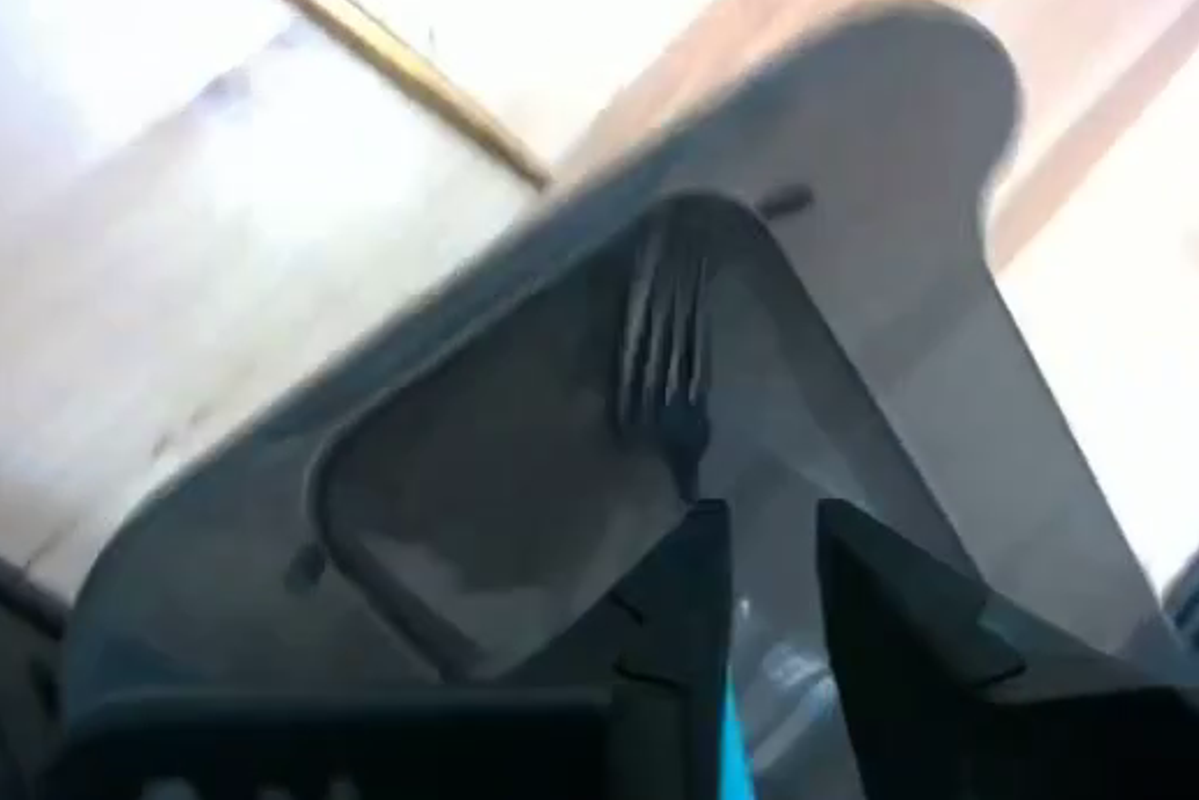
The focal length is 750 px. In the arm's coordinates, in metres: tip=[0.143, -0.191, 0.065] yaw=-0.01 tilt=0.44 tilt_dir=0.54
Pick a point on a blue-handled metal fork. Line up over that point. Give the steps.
Blue-handled metal fork: at (669, 360)
Where the gripper would land: (632, 449)
Gap right in the picture ≈ 0.009 m
Gap up in the picture ≈ 0.021 m
Picture right, in the arm's axes = (cos(yaw), sin(yaw)) = (cos(-0.01), sin(-0.01)) = (1.000, -0.010)
Picture up, in the arm's axes = (-sin(yaw), cos(yaw)) = (0.010, 1.000)
Move = gap right · picture right + gap up · picture up = 0.009 · (1.000, -0.010) + 0.021 · (0.010, 1.000) = (0.009, 0.021) m
Target = tip + move = (0.143, -0.191) + (0.009, 0.021) = (0.152, -0.170) m
Length of the move = √(0.009² + 0.021²) = 0.023 m
Lined up before moving (within 0.02 m)? 0.023 ≥ 0.02, so no
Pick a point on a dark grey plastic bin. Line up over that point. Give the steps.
Dark grey plastic bin: at (887, 256)
Where the gripper would land: (632, 449)
Gap right in the picture ≈ 0.069 m
Gap up in the picture ≈ 0.047 m
Picture right, in the arm's axes = (cos(yaw), sin(yaw)) = (cos(-0.01), sin(-0.01)) = (1.000, -0.010)
Picture up, in the arm's axes = (-sin(yaw), cos(yaw)) = (0.010, 1.000)
Move = gap right · picture right + gap up · picture up = 0.069 · (1.000, -0.010) + 0.047 · (0.010, 1.000) = (0.069, 0.046) m
Target = tip + move = (0.143, -0.191) + (0.069, 0.046) = (0.212, -0.145) m
Length of the move = √(0.069² + 0.046²) = 0.083 m
Lined up before moving (within 0.02 m)? 0.083 ≥ 0.02, so no
